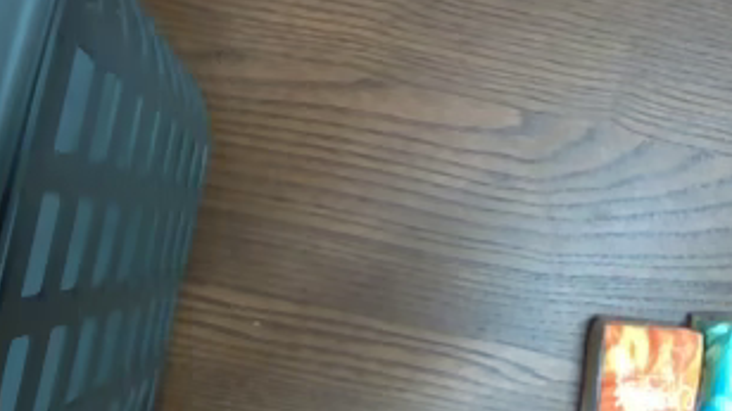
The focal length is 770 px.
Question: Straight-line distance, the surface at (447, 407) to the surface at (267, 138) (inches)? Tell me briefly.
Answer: My estimate is 6.6 inches.

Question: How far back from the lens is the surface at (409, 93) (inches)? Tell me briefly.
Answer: The surface at (409, 93) sits about 16.1 inches away.

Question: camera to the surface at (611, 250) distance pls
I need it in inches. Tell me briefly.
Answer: The depth is 15.5 inches.

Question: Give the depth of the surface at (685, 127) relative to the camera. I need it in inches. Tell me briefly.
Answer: I'd estimate 15.6 inches.

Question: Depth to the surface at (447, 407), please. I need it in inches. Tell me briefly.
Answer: Somewhere near 15.6 inches.

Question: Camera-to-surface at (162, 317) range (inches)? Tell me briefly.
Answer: 14.3 inches, roughly.

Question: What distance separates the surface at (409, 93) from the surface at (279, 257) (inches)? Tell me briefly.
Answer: approx 4.3 inches

